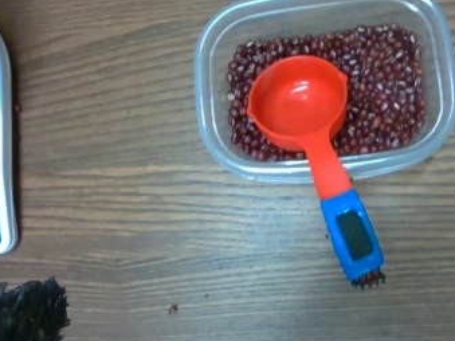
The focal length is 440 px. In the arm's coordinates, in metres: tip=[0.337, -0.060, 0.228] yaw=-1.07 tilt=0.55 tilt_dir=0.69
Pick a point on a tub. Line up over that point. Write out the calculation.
Tub: pixel (444, 54)
Going straight down, the gripper lands at: (315, 228)
Error right in the picture ≈ 0.080 m
Error up in the picture ≈ 0.108 m
Picture right, in the arm's axes = (cos(yaw), sin(yaw)) = (cos(-1.07), sin(-1.07)) = (0.480, -0.877)
Picture up, in the arm's axes = (-sin(yaw), cos(yaw)) = (0.877, 0.480)
Move = error right × picture right + error up × picture up = 0.080 × (0.480, -0.877) + 0.108 × (0.877, 0.480) = (0.133, -0.018) m
Goal = tip + move = (0.337, -0.060) + (0.133, -0.018) = (0.470, -0.078) m
Distance to move = √(0.133² + (-0.018)²) = 0.134 m
Lined up to begin with (within 0.02 m)? 0.134 ≥ 0.02, so no
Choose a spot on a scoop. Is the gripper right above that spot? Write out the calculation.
Scoop: pixel (302, 108)
Going straight down, the gripper lands at: (315, 228)
Error right in the picture ≈ -0.008 m
Error up in the picture ≈ 0.084 m
Picture right, in the arm's axes = (cos(yaw), sin(yaw)) = (cos(-1.07), sin(-1.07)) = (0.480, -0.877)
Picture up, in the arm's axes = (-sin(yaw), cos(yaw)) = (0.877, 0.480)
Move = error right × picture right + error up × picture up = -0.008 × (0.480, -0.877) + 0.084 × (0.877, 0.480) = (0.070, 0.047) m
Goal = tip + move = (0.337, -0.060) + (0.070, 0.047) = (0.407, -0.013) m
Distance to move = √(0.070² + 0.047²) = 0.084 m
Lined up (within 0.02 m)? 0.084 ≥ 0.02, so no
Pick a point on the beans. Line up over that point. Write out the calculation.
Beans: pixel (391, 75)
Going straight down, the gripper lands at: (315, 228)
Error right in the picture ≈ 0.053 m
Error up in the picture ≈ 0.105 m
Picture right, in the arm's axes = (cos(yaw), sin(yaw)) = (cos(-1.07), sin(-1.07)) = (0.480, -0.877)
Picture up, in the arm's axes = (-sin(yaw), cos(yaw)) = (0.877, 0.480)
Move = error right × picture right + error up × picture up = 0.053 × (0.480, -0.877) + 0.105 × (0.877, 0.480) = (0.118, 0.004) m
Goal = tip + move = (0.337, -0.060) + (0.118, 0.004) = (0.455, -0.056) m
Distance to move = √(0.118² + 0.004²) = 0.118 m
Lined up to begin with (within 0.02 m)? 0.118 ≥ 0.02, so no
